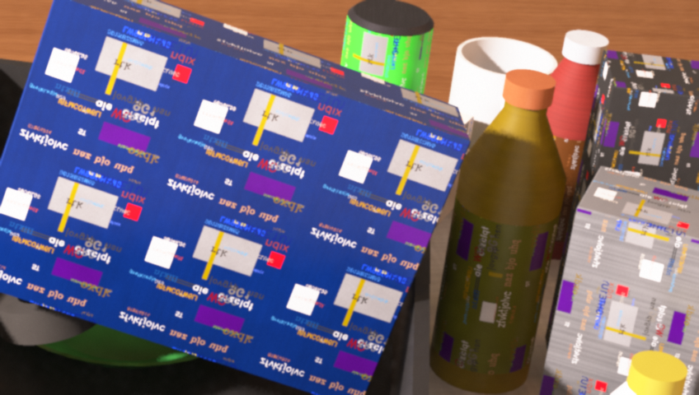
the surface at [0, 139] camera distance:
118.0 cm.
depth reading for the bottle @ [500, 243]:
104.1 cm.
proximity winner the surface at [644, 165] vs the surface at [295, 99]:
The surface at [295, 99].
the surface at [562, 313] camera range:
97.7 cm.
